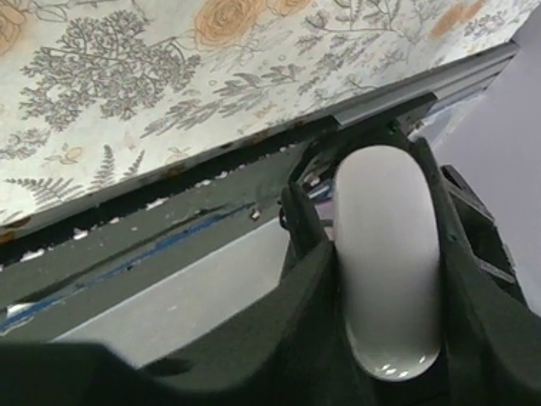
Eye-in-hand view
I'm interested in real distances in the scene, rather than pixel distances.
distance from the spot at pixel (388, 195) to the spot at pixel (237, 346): 6 centimeters.
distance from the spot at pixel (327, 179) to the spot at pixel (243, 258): 12 centimeters.
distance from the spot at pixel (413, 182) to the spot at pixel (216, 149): 26 centimeters.
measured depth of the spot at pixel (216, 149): 39 centimeters.
